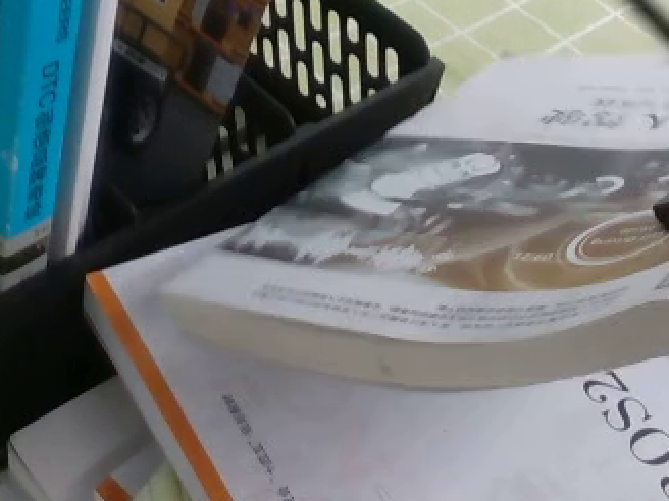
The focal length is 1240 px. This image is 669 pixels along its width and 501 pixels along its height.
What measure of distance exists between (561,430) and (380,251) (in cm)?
8.4

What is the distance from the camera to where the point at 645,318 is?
0.990 ft

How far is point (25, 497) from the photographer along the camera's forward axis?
0.476 meters

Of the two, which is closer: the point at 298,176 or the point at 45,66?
the point at 45,66

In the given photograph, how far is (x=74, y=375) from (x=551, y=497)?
0.606 feet

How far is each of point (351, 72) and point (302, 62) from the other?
0.034 meters

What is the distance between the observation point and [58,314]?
0.437m

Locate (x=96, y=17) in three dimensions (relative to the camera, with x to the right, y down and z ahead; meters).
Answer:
(-0.071, -0.070, 0.369)

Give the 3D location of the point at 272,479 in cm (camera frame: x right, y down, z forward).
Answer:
(-1.9, 7.2, 39.5)

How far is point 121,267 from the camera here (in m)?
0.441

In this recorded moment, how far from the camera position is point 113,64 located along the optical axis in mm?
496

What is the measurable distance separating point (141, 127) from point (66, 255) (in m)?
0.083

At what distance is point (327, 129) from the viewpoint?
499 mm

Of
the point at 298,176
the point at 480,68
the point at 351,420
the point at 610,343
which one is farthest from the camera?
the point at 480,68

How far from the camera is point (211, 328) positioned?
410mm

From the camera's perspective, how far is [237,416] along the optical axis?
1.334 feet

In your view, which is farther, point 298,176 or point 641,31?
point 641,31

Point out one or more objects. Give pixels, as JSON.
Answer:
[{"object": "book", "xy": [492, 223]}]
